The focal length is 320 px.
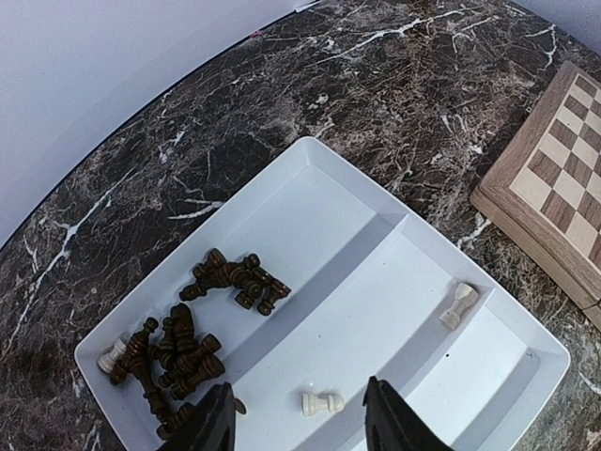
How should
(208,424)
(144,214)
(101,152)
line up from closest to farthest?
1. (208,424)
2. (144,214)
3. (101,152)

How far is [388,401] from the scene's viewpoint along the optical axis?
74 millimetres

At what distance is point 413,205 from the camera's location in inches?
9.99

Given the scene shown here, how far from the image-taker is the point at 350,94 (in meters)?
0.32

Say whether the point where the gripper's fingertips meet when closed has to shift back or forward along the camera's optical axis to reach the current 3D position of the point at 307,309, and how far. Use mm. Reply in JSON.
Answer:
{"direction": "forward", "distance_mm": 137}

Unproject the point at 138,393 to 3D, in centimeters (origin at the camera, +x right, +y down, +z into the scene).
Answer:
(-12.6, 13.6, 21.8)

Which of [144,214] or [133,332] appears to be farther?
[144,214]

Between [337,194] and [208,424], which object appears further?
[337,194]

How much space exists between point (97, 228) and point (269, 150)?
197mm

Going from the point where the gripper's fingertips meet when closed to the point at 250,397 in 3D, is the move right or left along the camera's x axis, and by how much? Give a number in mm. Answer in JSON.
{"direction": "left", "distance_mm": 33}

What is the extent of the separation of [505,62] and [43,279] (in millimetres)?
611

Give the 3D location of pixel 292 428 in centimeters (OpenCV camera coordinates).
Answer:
(0.0, 14.1, 19.5)

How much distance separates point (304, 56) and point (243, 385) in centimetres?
35.3

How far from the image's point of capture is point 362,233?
246mm

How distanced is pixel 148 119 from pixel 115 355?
26.8cm

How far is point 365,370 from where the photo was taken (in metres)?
0.20

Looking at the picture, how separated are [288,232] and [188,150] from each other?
14.6cm

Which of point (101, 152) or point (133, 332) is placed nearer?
point (133, 332)

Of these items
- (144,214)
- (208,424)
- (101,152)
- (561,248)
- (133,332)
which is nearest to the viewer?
(208,424)

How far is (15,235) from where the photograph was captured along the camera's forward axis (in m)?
0.32

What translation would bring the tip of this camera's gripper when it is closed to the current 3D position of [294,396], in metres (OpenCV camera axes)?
(-0.001, 0.064, 0.112)

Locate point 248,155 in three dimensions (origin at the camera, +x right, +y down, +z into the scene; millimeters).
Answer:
(-42, -67, 300)

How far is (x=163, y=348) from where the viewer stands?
0.22 m

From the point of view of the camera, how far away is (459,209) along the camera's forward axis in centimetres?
24.5

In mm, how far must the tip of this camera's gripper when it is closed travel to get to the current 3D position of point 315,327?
133

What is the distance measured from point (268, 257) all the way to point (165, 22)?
0.33 m

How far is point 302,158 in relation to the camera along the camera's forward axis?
267mm
